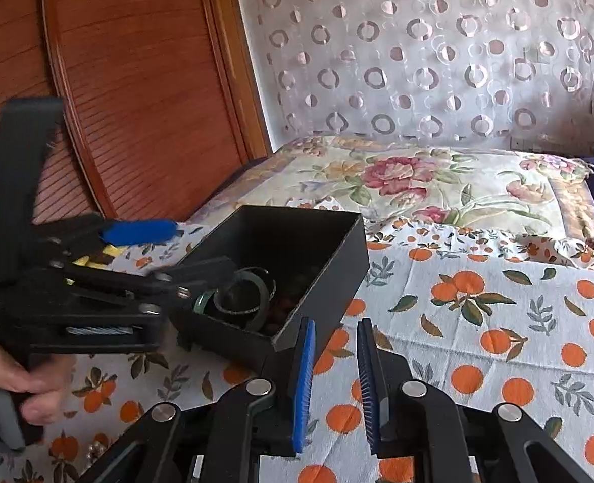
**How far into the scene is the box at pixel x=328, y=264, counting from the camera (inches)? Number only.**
7.7

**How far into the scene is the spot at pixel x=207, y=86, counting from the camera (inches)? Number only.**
44.8

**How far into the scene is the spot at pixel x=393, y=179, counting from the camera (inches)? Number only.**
40.0

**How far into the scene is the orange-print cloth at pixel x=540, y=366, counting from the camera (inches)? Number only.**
5.6

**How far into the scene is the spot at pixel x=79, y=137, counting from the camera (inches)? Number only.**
28.0

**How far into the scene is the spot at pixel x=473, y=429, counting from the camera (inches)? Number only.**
2.3

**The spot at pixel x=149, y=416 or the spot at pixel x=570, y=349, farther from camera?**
spot at pixel x=570, y=349

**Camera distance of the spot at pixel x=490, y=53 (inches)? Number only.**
51.9

